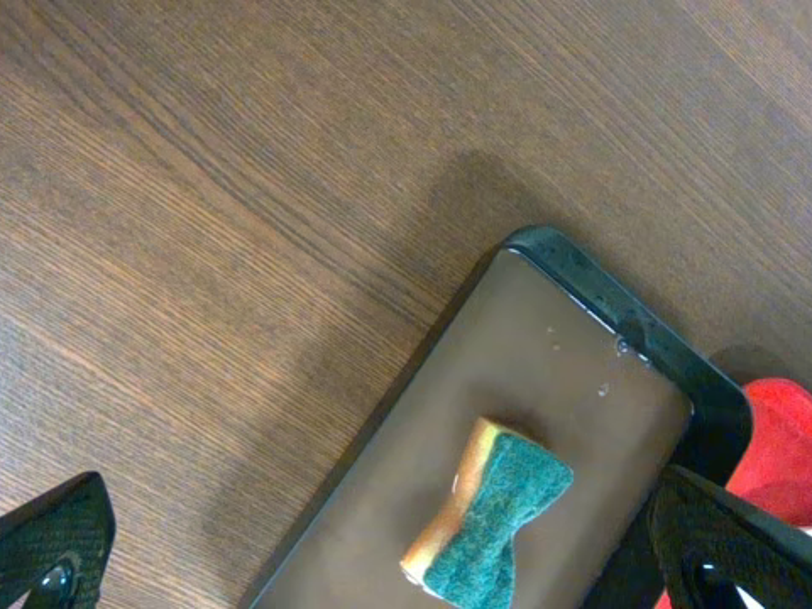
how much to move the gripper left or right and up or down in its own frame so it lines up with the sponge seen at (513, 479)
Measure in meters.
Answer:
0.066 meters right, then 0.131 meters down
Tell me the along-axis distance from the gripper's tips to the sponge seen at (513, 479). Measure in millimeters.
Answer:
142 millimeters
